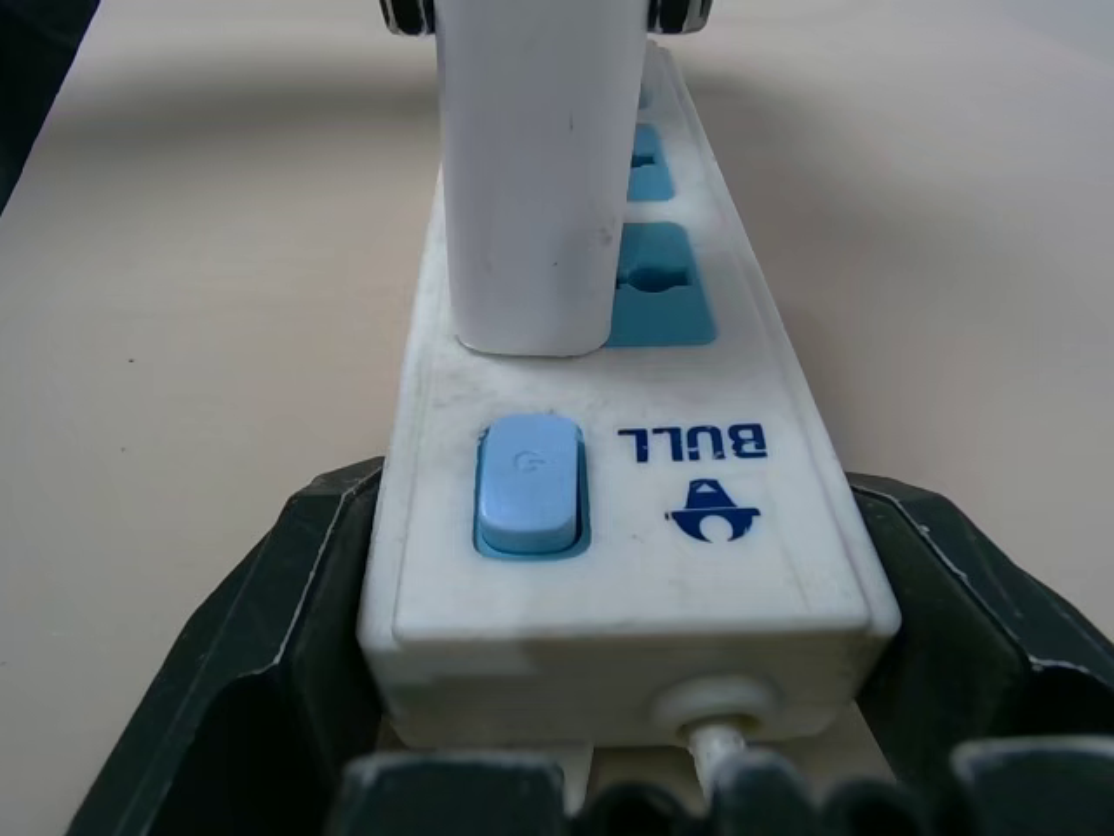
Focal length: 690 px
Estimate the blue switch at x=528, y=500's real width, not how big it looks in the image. Something like 0.01 metres.
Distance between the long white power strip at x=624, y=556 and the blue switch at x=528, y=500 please Straight line: 0.01 metres.
